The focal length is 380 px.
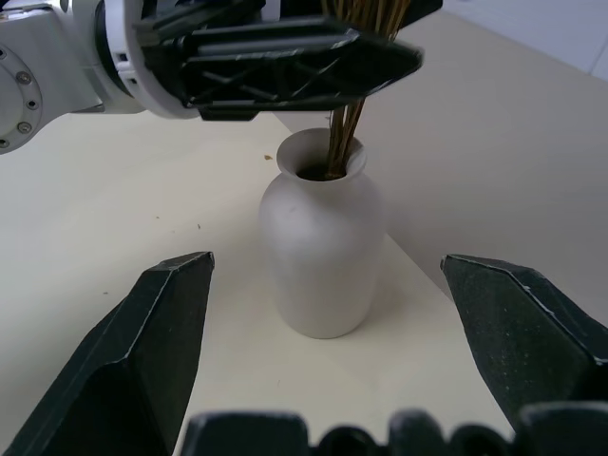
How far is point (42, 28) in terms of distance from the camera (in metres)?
0.153

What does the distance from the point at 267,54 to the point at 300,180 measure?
3.83 inches

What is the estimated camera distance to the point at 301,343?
281 millimetres

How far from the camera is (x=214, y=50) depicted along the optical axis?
119mm

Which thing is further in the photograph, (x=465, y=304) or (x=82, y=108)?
(x=82, y=108)

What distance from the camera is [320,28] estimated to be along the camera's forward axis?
0.099 meters

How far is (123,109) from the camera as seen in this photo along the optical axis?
185 millimetres

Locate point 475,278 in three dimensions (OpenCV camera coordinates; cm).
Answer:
(4.1, 1.2, 8.7)

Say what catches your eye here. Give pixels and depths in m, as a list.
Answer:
- bottle vase [324, 250]: 0.216 m

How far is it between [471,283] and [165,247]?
0.984 ft

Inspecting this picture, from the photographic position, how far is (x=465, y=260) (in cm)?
9.2

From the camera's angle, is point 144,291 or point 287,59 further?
point 287,59

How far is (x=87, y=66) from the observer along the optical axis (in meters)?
0.164

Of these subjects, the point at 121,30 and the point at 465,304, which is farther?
the point at 121,30

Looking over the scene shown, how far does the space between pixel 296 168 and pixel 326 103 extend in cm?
10.4

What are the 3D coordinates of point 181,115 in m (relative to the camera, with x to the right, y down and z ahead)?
(-0.053, -0.050, 0.168)

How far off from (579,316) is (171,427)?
3.01 inches

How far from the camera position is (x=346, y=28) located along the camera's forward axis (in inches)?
3.82
